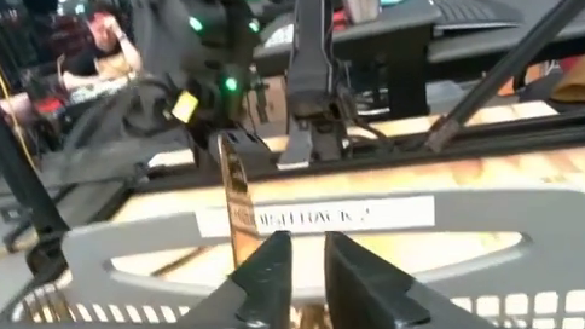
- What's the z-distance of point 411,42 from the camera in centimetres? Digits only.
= 84.7
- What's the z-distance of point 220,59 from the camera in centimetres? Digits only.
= 37.3
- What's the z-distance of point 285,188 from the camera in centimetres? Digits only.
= 59.3
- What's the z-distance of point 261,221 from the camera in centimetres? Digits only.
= 16.7
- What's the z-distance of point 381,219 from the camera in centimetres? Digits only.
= 16.0
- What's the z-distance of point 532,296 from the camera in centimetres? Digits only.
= 16.8
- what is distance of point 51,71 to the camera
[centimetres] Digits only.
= 229.8
